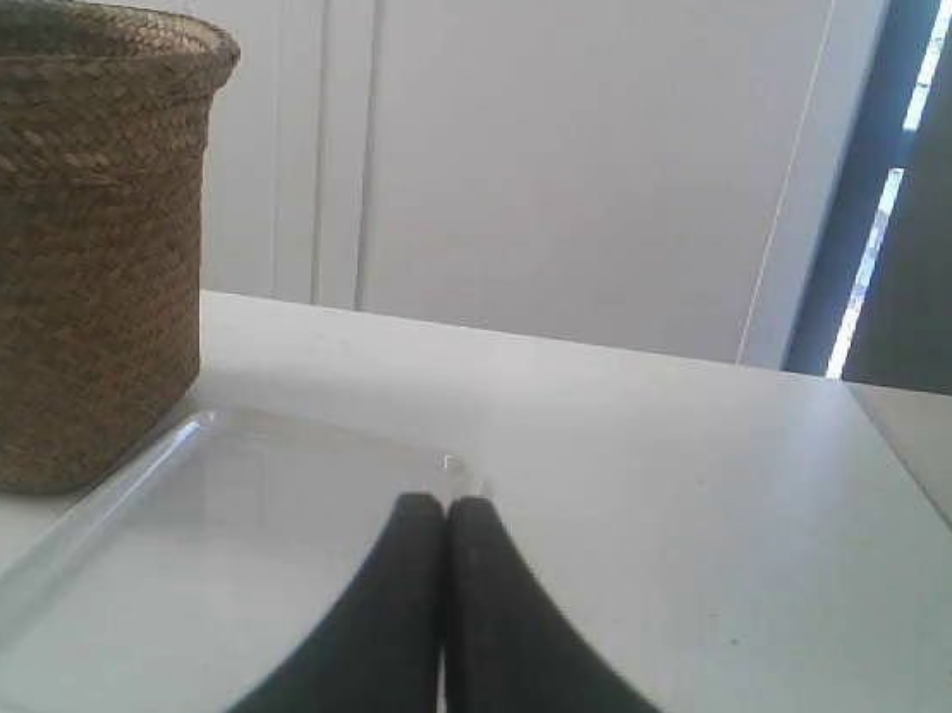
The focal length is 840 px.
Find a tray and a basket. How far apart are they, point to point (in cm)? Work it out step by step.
Tray: pixel (157, 597), depth ≈ 39.7 cm
Basket: pixel (45, 232), depth ≈ 38.8 cm
Offset in the image plane ≈ 17.5 cm
Depth offset = 39.7 - 38.8 = 0.9 cm
Straight-line distance = √(offset in the image plane² + depth offset²) = √(17.5² + 0.9²) = 17.5 cm
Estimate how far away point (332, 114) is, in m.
0.873
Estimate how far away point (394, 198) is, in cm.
88.8
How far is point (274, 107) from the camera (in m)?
0.885
